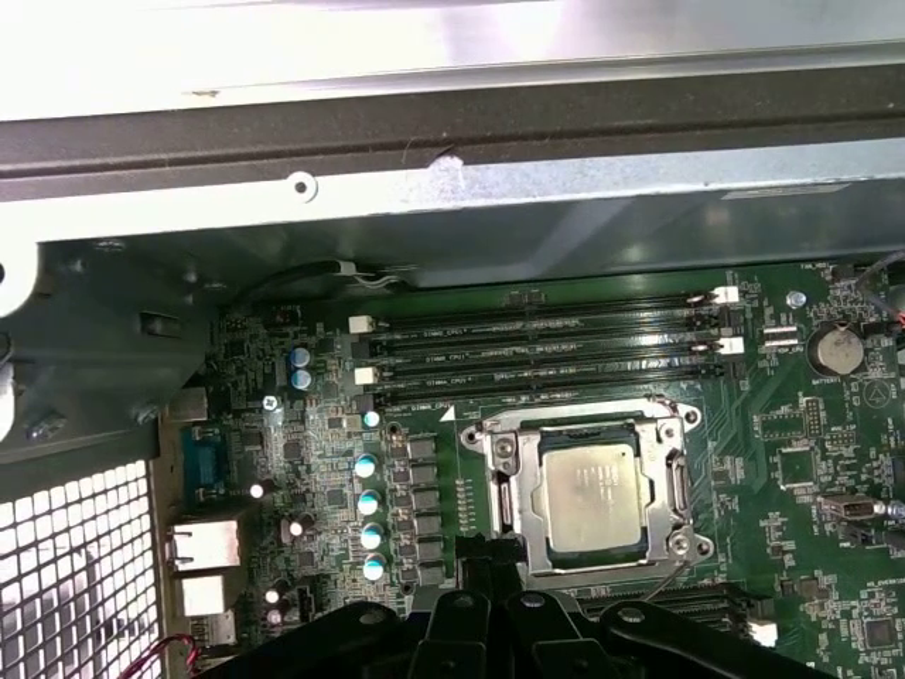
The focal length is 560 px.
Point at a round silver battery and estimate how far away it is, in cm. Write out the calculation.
Pixel: (837, 347)
Edge pixels: (820, 367), (858, 337)
Span in the image = √((858 − 820)² + (367 − 337)²) = 48 px
True span ≈ 2.1 cm
Depth = focal length × true span / span in the image = 560 × 2.1 / 48 = 24.5 cm
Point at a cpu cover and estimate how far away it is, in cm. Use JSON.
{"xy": [512, 483], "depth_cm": 22.8}
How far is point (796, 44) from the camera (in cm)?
27.2
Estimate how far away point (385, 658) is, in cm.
10.1
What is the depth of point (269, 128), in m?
0.086
